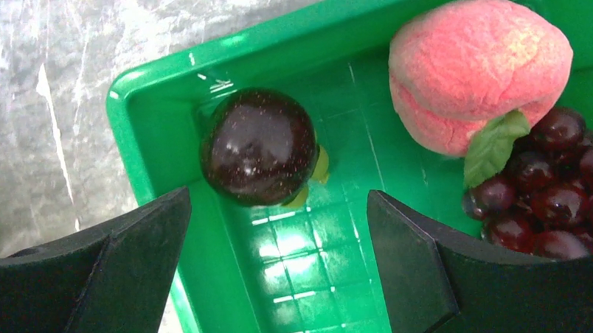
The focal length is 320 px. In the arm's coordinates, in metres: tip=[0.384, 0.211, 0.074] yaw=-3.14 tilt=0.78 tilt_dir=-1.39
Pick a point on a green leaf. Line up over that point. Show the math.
Green leaf: pixel (490, 148)
Where the gripper would land: (281, 193)
Error right in the image ≈ 0.094 m
Error up in the image ≈ 0.023 m
Image right, in the arm's axes = (cos(yaw), sin(yaw)) = (cos(-3.14), sin(-3.14)) = (-1.000, -0.002)
Image up, in the arm's axes = (-sin(yaw), cos(yaw)) = (0.002, -1.000)
Move = error right * image right + error up * image up = 0.094 * (-1.000, -0.002) + 0.023 * (0.002, -1.000) = (-0.094, -0.023) m
Target = tip + move = (0.384, 0.211) + (-0.094, -0.023) = (0.290, 0.188) m
Length of the move = sqrt((-0.094)^2 + (-0.023)^2) = 0.097 m
Lined up before moving (within 0.02 m)? 0.097 >= 0.02, so no
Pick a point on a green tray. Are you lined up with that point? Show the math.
Green tray: pixel (277, 275)
Where the gripper would land: (281, 193)
Error right in the image ≈ -0.014 m
Error up in the image ≈ -0.070 m
Image right, in the arm's axes = (cos(yaw), sin(yaw)) = (cos(-3.14), sin(-3.14)) = (-1.000, -0.002)
Image up, in the arm's axes = (-sin(yaw), cos(yaw)) = (0.002, -1.000)
Move = error right * image right + error up * image up = -0.014 * (-1.000, -0.002) + (-0.070) * (0.002, -1.000) = (0.014, 0.070) m
Target = tip + move = (0.384, 0.211) + (0.014, 0.070) = (0.398, 0.281) m
Length of the move = sqrt(0.014^2 + 0.070^2) = 0.071 m
Lined up (within 0.02 m)? 0.071 >= 0.02, so no
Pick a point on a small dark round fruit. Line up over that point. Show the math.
Small dark round fruit: pixel (557, 131)
Where the gripper would land: (281, 193)
Error right in the image ≈ 0.126 m
Error up in the image ≈ 0.030 m
Image right, in the arm's axes = (cos(yaw), sin(yaw)) = (cos(-3.14), sin(-3.14)) = (-1.000, -0.002)
Image up, in the arm's axes = (-sin(yaw), cos(yaw)) = (0.002, -1.000)
Move = error right * image right + error up * image up = 0.126 * (-1.000, -0.002) + 0.030 * (0.002, -1.000) = (-0.126, -0.030) m
Target = tip + move = (0.384, 0.211) + (-0.126, -0.030) = (0.258, 0.181) m
Length of the move = sqrt((-0.126)^2 + (-0.030)^2) = 0.130 m
Lined up before moving (within 0.02 m)? 0.130 >= 0.02, so no
